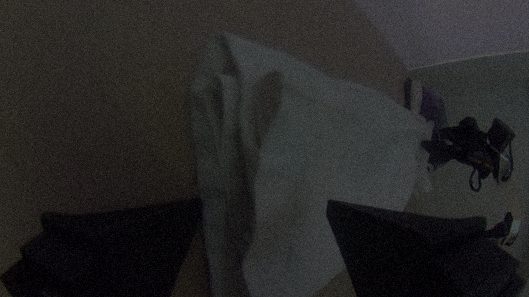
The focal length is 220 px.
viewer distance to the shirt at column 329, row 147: 17 cm
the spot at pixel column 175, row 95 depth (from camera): 11 cm
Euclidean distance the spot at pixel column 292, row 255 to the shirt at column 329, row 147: 9 cm
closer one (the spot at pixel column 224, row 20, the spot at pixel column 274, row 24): The spot at pixel column 224, row 20
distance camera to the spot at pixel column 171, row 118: 11 cm
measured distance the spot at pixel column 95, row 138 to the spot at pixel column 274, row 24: 17 cm
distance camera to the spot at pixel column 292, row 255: 13 cm
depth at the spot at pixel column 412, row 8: 47 cm
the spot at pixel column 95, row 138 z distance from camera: 8 cm
